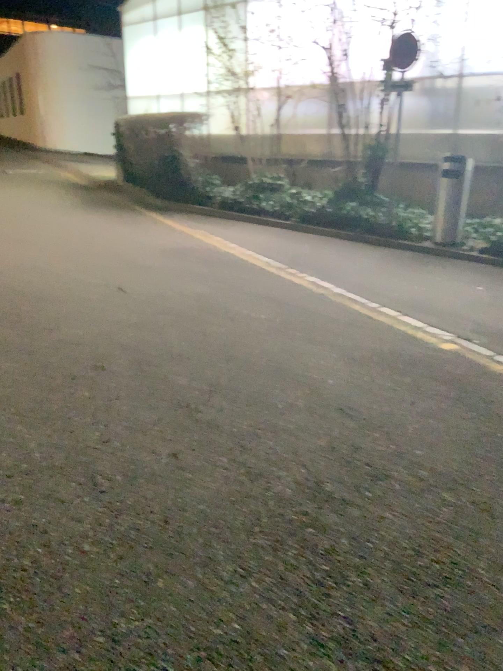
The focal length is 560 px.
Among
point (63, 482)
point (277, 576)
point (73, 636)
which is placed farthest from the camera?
point (63, 482)

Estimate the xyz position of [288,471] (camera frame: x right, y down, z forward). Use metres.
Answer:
(0.17, 0.64, 2.51)

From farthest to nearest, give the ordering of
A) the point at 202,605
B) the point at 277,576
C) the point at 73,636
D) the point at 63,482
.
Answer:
1. the point at 63,482
2. the point at 277,576
3. the point at 202,605
4. the point at 73,636

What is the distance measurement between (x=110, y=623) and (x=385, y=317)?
3.43 metres

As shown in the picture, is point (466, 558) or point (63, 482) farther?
point (63, 482)

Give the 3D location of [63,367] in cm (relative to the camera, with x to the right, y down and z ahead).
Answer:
(-116, 24, 345)

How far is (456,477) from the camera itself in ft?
8.26

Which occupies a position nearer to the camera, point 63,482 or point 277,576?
point 277,576

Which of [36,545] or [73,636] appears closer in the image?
[73,636]

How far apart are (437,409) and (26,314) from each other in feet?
10.0

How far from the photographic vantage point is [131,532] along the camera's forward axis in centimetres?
210

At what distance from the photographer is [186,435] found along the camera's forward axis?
277cm

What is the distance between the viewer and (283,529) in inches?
84.4

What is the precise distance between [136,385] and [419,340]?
2135 millimetres

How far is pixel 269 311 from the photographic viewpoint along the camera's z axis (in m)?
4.57

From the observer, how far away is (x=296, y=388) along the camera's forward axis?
331 centimetres

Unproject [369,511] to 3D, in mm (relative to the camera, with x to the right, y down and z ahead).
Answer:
(484, 744, 2270)

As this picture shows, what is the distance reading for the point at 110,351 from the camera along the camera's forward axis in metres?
3.71

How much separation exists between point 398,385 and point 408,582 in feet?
5.36

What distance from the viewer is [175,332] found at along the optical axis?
13.3ft

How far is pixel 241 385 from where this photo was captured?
3312 mm

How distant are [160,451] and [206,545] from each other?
0.67 metres

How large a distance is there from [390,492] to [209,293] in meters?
2.89
